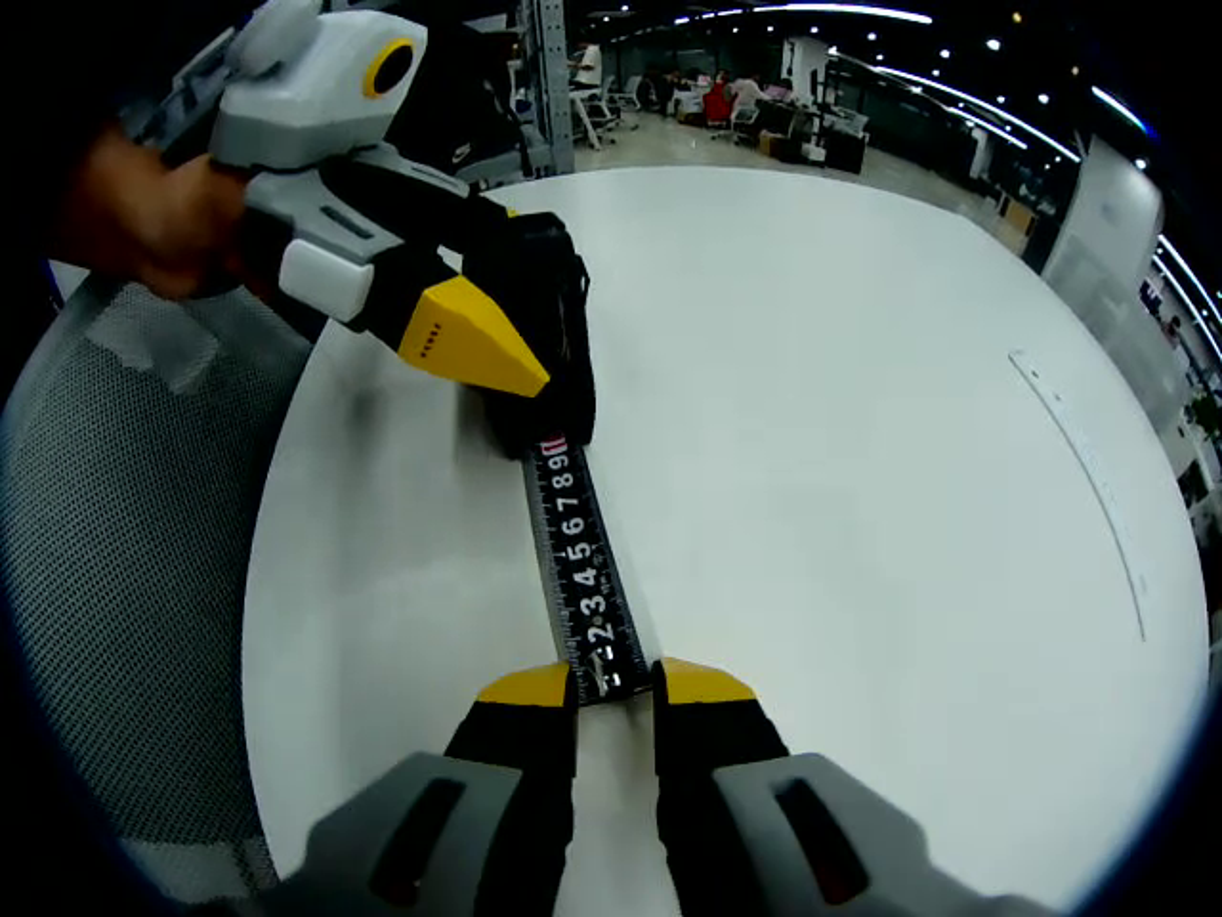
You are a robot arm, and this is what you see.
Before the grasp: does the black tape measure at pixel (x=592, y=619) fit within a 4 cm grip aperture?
Yep.
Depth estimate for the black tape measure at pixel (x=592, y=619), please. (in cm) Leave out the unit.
11.8
